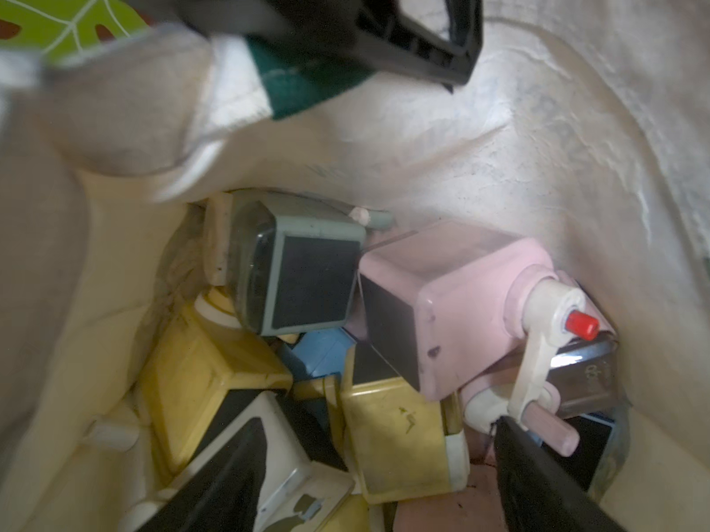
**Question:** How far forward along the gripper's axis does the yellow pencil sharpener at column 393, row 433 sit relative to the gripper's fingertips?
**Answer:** Approximately 4.1 centimetres.

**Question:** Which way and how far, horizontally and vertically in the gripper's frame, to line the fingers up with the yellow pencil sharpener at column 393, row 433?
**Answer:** 0.7 centimetres to the right, 5.6 centimetres down.

